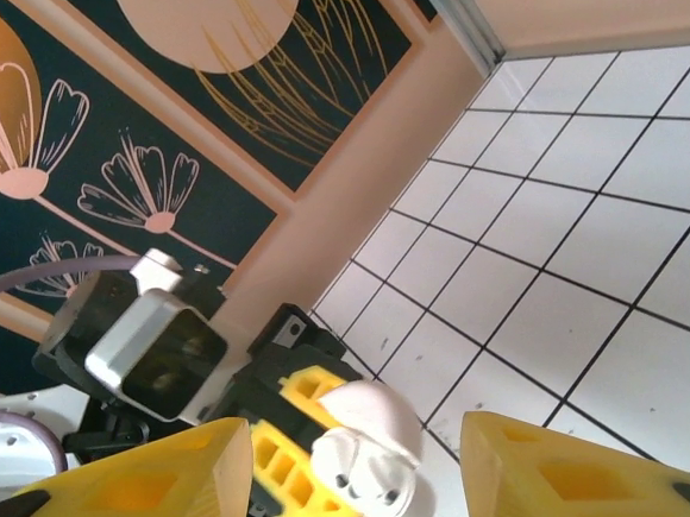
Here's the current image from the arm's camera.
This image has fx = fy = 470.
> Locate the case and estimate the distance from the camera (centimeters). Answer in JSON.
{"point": [374, 464], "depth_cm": 15.3}
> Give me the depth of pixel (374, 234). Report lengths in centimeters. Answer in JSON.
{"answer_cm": 73.3}
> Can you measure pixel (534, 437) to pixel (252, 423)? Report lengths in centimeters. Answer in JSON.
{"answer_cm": 15.0}
